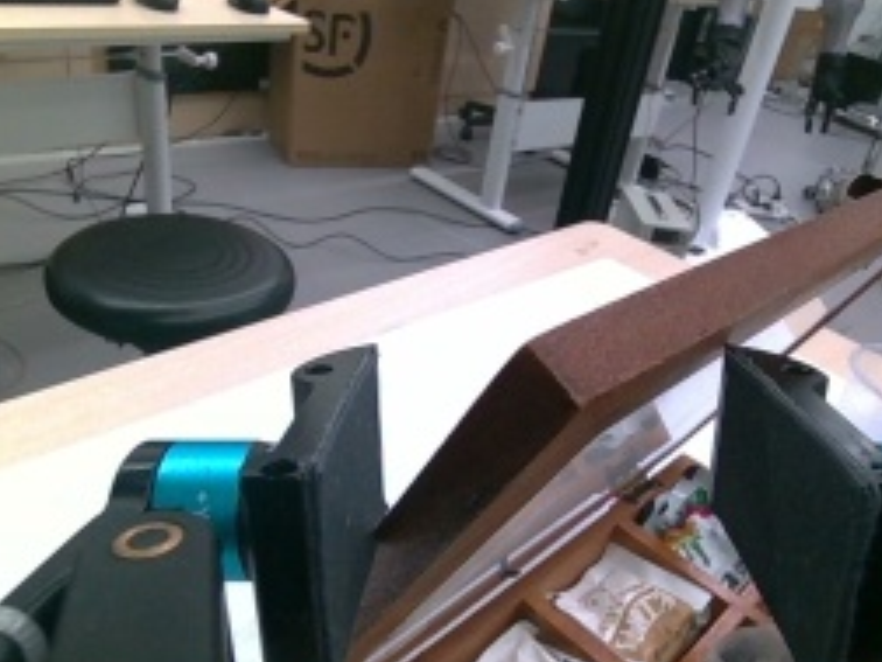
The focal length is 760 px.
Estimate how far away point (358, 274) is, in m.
2.041
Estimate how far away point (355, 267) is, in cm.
207.4
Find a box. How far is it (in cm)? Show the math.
Position in the image: (355, 75)
Edges: (274, 73), (439, 73)
Size in pixels = 439 − 274 = 165 px
Real size ≈ 54.2 cm
Distance = focal length × real size ÷ size in pixels = 760 × 54.2 ÷ 165 = 249.6 cm
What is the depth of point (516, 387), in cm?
8.4
